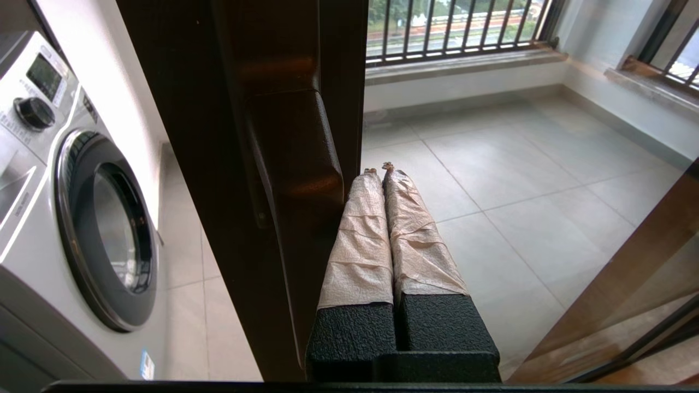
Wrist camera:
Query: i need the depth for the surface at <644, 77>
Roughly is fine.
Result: 2.08 m.
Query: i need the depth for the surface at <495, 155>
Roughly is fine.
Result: 1.99 m.
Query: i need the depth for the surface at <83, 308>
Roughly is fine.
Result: 0.64 m.
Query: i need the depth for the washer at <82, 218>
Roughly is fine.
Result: 0.66 m.
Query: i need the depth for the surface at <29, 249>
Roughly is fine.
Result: 0.53 m.
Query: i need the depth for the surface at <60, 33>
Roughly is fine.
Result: 0.83 m.
